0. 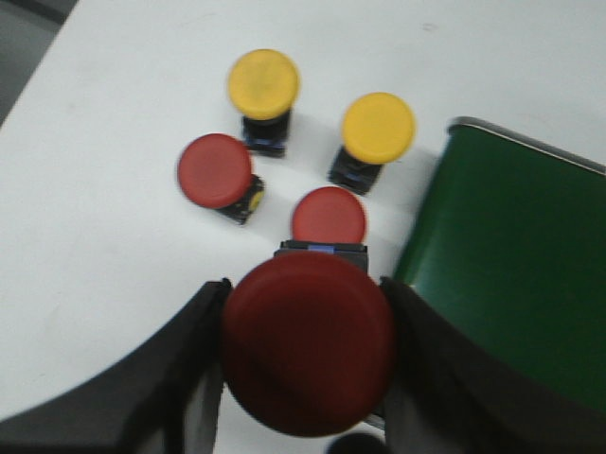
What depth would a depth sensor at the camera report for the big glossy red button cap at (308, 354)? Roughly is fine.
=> 10cm.
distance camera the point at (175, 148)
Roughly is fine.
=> 31cm.
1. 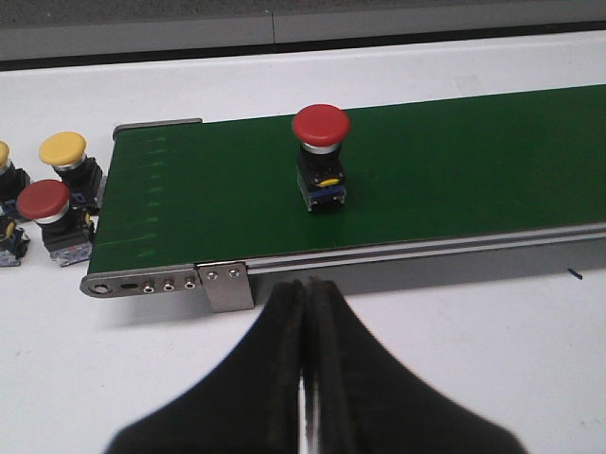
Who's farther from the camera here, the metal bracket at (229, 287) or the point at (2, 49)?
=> The point at (2, 49).
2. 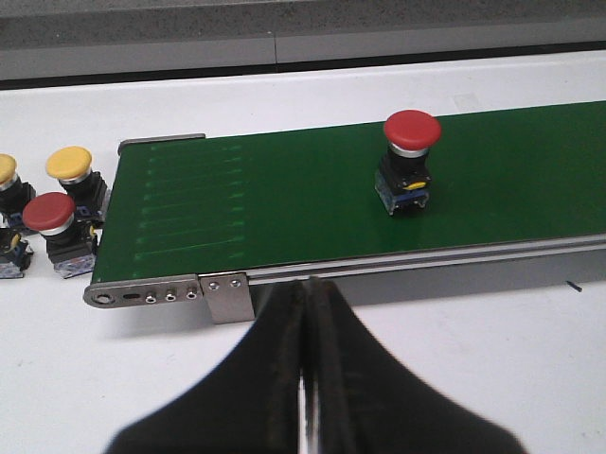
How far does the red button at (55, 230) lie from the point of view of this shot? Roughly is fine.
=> 37cm.
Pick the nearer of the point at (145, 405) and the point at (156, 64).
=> The point at (145, 405).
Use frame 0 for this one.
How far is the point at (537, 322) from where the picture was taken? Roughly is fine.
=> 23cm.
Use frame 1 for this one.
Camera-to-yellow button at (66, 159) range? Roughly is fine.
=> 39cm.
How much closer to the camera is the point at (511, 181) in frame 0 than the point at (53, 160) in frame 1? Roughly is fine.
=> 15cm.
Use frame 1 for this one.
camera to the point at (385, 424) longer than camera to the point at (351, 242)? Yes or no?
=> No.
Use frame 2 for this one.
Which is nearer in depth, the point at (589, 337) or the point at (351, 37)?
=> The point at (589, 337).
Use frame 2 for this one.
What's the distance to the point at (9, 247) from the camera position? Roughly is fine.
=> 39cm.
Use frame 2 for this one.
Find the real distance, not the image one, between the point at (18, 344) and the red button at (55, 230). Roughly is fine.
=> 10cm.
